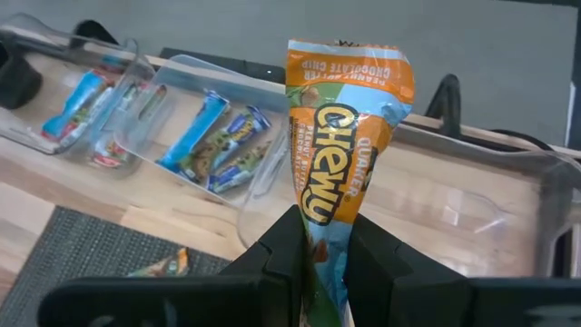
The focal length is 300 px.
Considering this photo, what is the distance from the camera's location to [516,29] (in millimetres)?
1386

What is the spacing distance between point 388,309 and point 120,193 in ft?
1.401

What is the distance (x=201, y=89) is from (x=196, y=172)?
14.3 centimetres

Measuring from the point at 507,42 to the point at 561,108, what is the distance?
1.281ft

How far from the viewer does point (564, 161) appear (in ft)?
1.054

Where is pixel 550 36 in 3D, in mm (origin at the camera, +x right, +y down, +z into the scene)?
(1204, -596, 1349)

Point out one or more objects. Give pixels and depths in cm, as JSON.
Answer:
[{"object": "orange bar", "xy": [340, 155], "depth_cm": 8.7}]

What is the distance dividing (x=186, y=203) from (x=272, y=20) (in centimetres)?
152.1

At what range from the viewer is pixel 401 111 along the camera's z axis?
0.286ft

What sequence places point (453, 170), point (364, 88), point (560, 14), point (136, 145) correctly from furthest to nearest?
point (560, 14) → point (136, 145) → point (453, 170) → point (364, 88)

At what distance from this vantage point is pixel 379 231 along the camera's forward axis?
3.21 inches

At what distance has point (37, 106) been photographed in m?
0.489

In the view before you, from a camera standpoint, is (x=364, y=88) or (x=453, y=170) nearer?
(x=364, y=88)

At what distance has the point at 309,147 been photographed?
89 mm

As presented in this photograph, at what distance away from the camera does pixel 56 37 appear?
0.516 m

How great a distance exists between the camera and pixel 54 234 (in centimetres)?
39.2

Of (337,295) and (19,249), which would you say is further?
(19,249)

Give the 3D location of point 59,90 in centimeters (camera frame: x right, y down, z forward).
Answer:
(-39.7, -12.8, 49.6)
